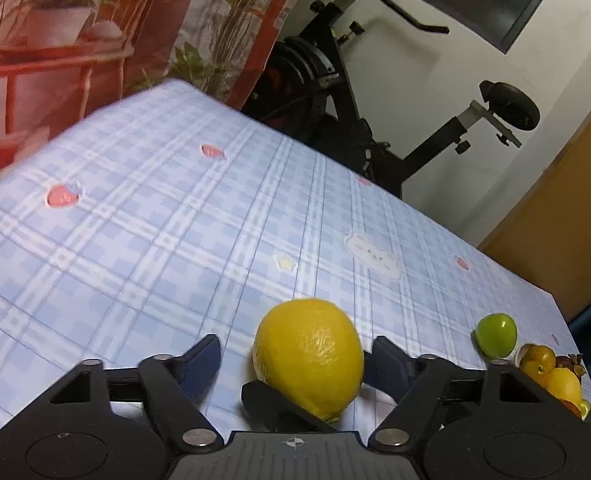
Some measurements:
Operator: Am I right that the surface at [53, 296] is closer to the camera than the surface at [487, 27], or not?
A) No
B) Yes
Robot: B
Operator: The surface at [476, 448] nearer to the lens than the surface at [502, 25]?
A) Yes
B) No
Robot: A
Operator: What's the camera depth reading for the surface at [464, 246]?
A) 18.5in
B) 36.8in
Robot: A
Operator: Can you tell how far the surface at [559, 316] is from the camera?
A) 21.0in
B) 9.7in
Robot: A
Operator: Tell me the distance from the camera to the surface at [227, 403].
A) 5.7in
B) 1.6in
C) 3.0in
Robot: A
Operator: Any idea how far the surface at [487, 27] is from the surface at [502, 25]?
A) 4.7in
B) 2.9in
Robot: B
